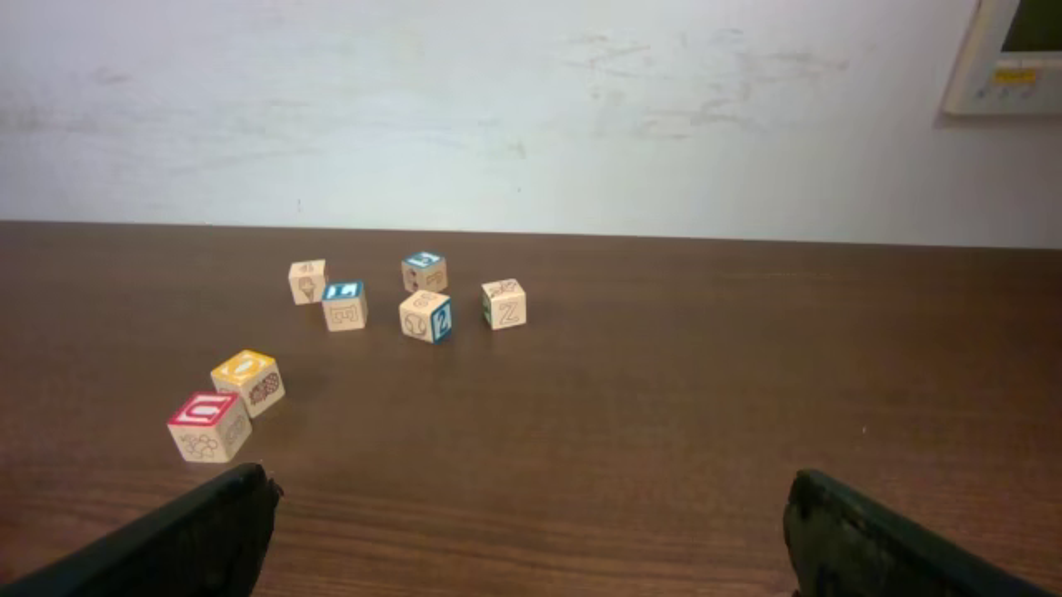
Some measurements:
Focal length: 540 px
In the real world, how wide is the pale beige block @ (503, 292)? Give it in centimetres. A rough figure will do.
It's about 4 centimetres across.

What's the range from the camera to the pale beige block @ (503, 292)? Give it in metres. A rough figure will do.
Its depth is about 0.45 metres.

